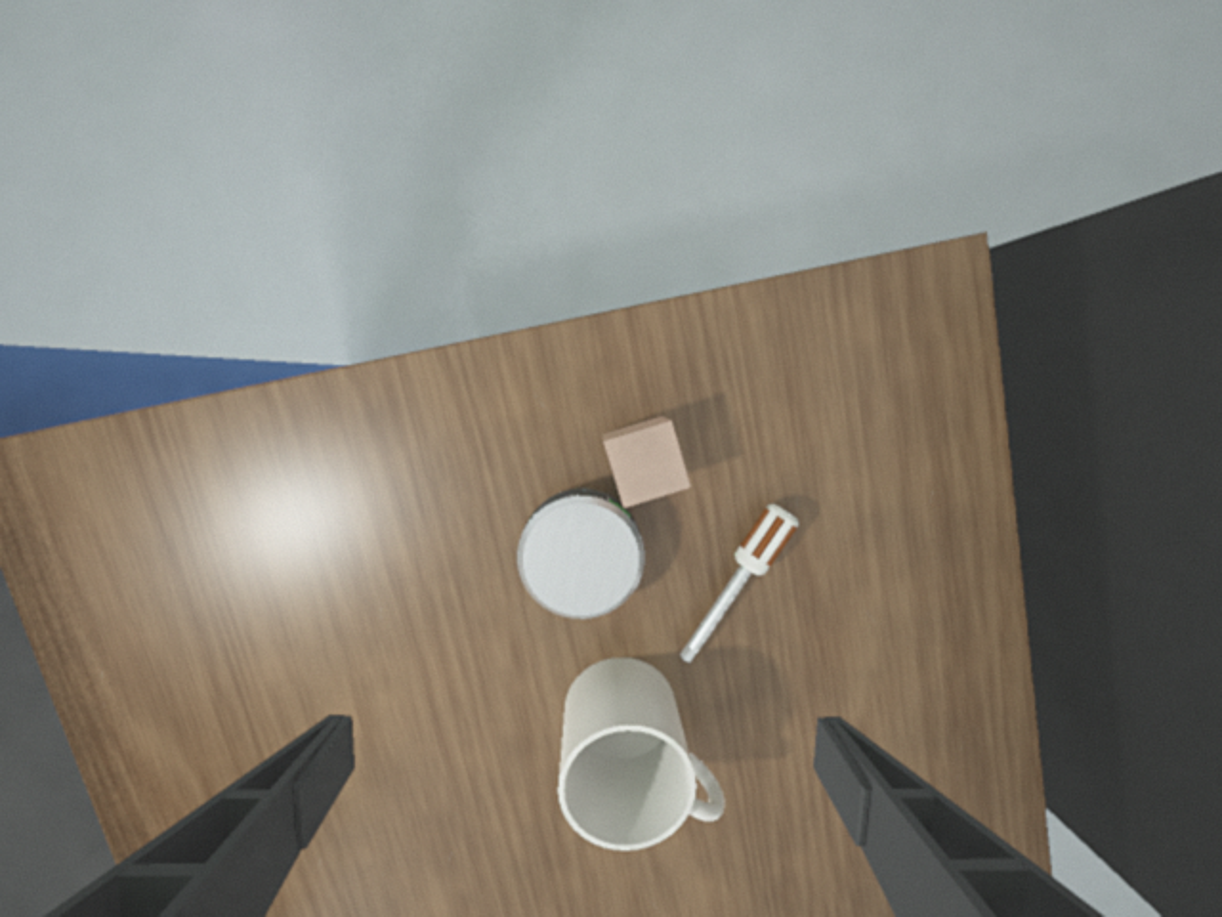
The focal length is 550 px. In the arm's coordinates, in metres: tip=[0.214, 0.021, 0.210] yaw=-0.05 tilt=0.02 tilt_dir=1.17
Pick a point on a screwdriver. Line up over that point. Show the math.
Screwdriver: pixel (753, 560)
Spot straight below the gripper: (589, 505)
Offset right in the image: about 0.113 m
Offset up in the image: about -0.038 m
Image right, in the arm's axes = (cos(yaw), sin(yaw)) = (cos(-0.05), sin(-0.05)) = (0.999, -0.050)
Image up, in the arm's axes = (-sin(yaw), cos(yaw)) = (0.050, 0.999)
Move = offset right * image right + offset up * image up = 0.113 * (0.999, -0.050) + (-0.038) * (0.050, 0.999) = (0.111, -0.044) m
Target = tip + move = (0.214, 0.021) + (0.111, -0.044) = (0.325, -0.023) m
Length of the move = sqrt(0.111^2 + (-0.044)^2) = 0.119 m
Lined up already (within 0.02 m)? 0.119 >= 0.02, so no
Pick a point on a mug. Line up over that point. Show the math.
Mug: pixel (629, 767)
Spot straight below the gripper: (589, 505)
Offset right in the image: about 0.033 m
Offset up in the image: about -0.204 m
Image right, in the arm's axes = (cos(yaw), sin(yaw)) = (cos(-0.05), sin(-0.05)) = (0.999, -0.050)
Image up, in the arm's axes = (-sin(yaw), cos(yaw)) = (0.050, 0.999)
Move = offset right * image right + offset up * image up = 0.033 * (0.999, -0.050) + (-0.204) * (0.050, 0.999) = (0.023, -0.205) m
Target = tip + move = (0.214, 0.021) + (0.023, -0.205) = (0.237, -0.184) m
Length of the move = sqrt(0.023^2 + (-0.205)^2) = 0.206 m
Lined up already (within 0.02 m)? 0.206 >= 0.02, so no
